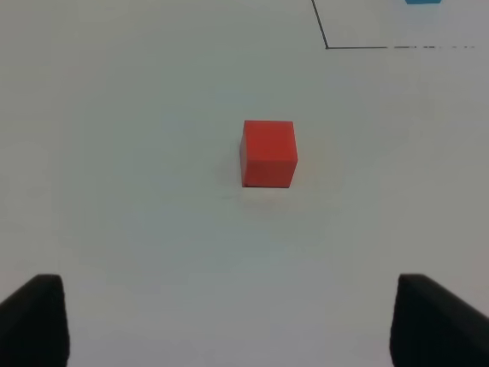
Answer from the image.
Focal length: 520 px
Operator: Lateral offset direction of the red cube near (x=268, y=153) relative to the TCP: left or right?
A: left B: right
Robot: B
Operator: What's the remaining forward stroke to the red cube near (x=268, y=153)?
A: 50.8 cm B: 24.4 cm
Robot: B
